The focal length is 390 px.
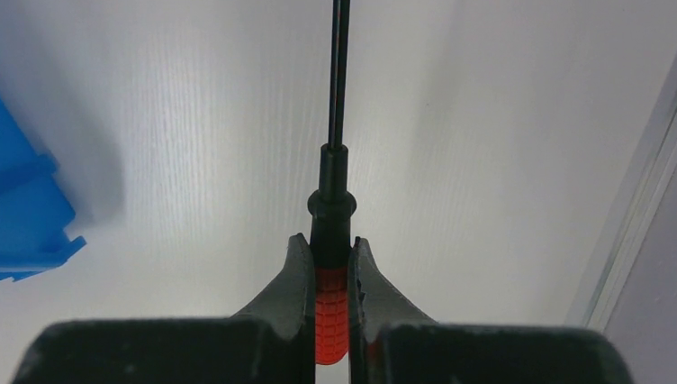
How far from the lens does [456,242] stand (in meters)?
0.340

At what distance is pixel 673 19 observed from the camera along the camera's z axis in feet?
0.934

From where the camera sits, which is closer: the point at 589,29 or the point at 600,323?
the point at 589,29

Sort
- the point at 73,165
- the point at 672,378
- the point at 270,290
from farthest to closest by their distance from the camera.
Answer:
the point at 672,378 > the point at 73,165 > the point at 270,290

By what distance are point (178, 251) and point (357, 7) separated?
0.797 feet

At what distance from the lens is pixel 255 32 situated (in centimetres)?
27.6

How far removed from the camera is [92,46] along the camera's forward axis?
0.905ft

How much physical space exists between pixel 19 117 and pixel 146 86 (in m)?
0.100

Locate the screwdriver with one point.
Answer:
(331, 314)

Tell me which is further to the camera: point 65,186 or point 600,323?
point 600,323

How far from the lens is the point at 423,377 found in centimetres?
3.2

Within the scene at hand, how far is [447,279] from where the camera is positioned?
354 mm

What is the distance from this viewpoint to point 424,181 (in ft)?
1.048

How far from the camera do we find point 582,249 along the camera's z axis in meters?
0.348

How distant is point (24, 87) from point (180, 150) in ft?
0.380

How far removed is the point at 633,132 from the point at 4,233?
0.462 metres

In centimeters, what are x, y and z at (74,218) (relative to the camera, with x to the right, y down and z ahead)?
(-21.9, 2.2, 32.0)

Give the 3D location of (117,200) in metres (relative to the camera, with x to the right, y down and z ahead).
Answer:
(-0.180, 0.007, 0.316)
